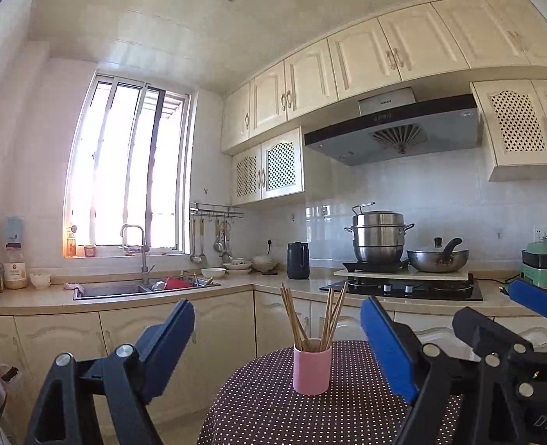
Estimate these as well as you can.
- the round table at (274, 435) distance from pixel (346, 233) (feet): 5
- dist pixel (289, 110) to pixel (149, 272) (feet): 5
- measured distance pixel (246, 121) to pixel (139, 267) (feet): 4
- distance between pixel (182, 201) and pixel (182, 137) (feet): 2
- pixel (346, 233) depth value (feet): 5
- pixel (182, 201) range from camera (feet): 6
- the round table at (274, 435) z distance from camera (feet): 1
